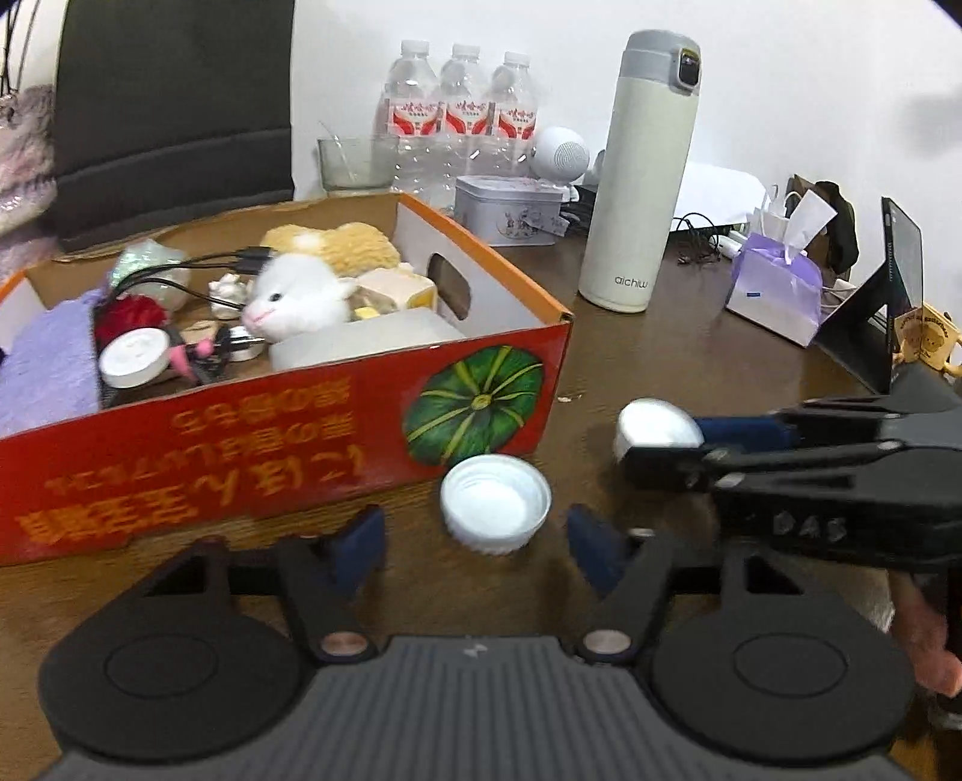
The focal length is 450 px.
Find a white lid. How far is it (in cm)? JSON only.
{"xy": [496, 500], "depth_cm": 16.3}
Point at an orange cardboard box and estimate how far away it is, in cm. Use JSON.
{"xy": [262, 446], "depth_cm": 13.5}
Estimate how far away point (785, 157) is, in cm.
73.5
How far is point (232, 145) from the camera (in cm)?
31.3
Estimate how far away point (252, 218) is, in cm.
27.3
